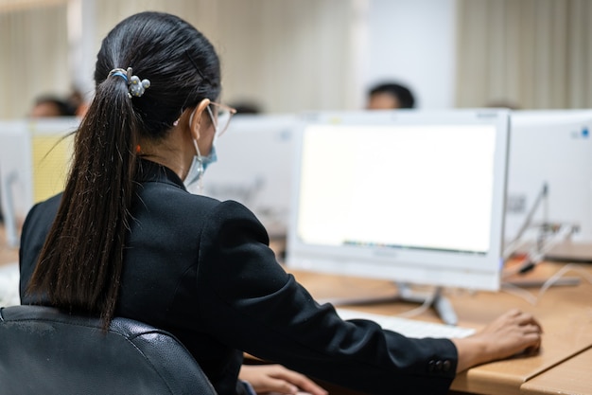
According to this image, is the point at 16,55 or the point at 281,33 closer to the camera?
the point at 281,33

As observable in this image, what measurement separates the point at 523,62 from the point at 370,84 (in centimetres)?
102

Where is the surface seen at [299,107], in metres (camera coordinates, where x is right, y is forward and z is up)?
(0.02, 4.82, 0.62)

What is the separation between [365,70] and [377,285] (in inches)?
120

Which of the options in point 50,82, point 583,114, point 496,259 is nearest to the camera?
point 496,259

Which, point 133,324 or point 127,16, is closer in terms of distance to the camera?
point 133,324

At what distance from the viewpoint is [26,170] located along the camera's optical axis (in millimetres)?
2307

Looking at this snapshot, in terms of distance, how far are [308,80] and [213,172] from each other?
2611mm

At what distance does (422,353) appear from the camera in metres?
1.09

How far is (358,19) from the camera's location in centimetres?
468

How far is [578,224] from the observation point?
5.89 ft

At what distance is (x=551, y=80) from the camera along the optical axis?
4.01 m

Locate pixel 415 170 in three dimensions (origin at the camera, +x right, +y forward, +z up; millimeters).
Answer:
(265, 1553, 59)

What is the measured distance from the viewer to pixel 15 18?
5898mm

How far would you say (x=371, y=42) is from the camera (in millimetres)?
4664

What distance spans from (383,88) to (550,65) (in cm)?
118

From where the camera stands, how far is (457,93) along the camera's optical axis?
4305mm

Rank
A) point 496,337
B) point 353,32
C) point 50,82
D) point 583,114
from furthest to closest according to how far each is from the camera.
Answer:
1. point 50,82
2. point 353,32
3. point 583,114
4. point 496,337

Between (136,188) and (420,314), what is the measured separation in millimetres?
792

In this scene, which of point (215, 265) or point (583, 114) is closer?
point (215, 265)

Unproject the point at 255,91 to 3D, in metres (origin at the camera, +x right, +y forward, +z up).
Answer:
(-0.29, 4.98, 0.75)

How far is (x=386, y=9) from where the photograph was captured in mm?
4605

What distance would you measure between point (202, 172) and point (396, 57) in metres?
3.54
